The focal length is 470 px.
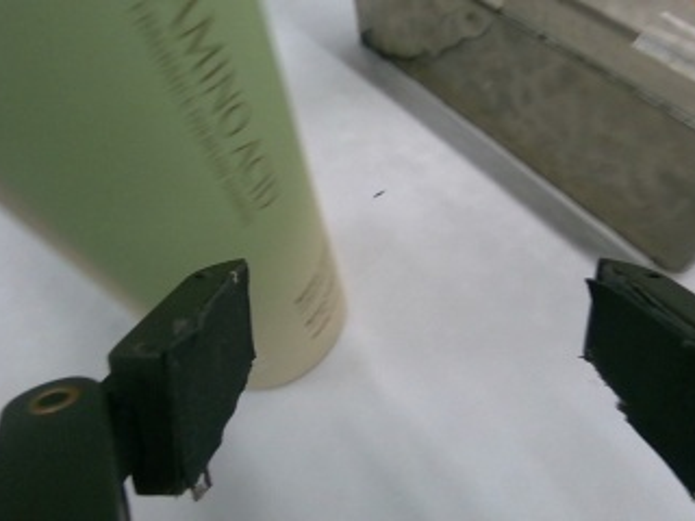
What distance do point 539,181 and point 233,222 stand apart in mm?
189

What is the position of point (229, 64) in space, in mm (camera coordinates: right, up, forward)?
(-23, 39, 95)

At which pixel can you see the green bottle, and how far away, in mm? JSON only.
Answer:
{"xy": [170, 140], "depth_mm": 94}

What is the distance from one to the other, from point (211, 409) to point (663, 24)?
359 mm

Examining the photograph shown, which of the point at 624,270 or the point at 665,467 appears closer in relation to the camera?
the point at 624,270

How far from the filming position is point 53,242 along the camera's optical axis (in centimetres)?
11.2

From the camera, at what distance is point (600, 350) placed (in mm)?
86

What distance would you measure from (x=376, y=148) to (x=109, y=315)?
0.17 m

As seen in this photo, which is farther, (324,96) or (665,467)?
(324,96)

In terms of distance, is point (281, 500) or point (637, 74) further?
point (637, 74)

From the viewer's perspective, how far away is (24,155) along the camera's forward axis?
8.6 centimetres

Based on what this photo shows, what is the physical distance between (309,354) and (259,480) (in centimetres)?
5.4

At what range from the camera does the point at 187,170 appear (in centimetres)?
10.1

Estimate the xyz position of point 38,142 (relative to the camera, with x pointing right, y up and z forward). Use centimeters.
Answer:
(-5.2, 2.0, 8.4)

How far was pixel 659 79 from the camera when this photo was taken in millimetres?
280

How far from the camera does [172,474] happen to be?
6.9cm

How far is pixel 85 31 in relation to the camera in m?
0.07

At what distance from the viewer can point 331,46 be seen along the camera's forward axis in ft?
1.10
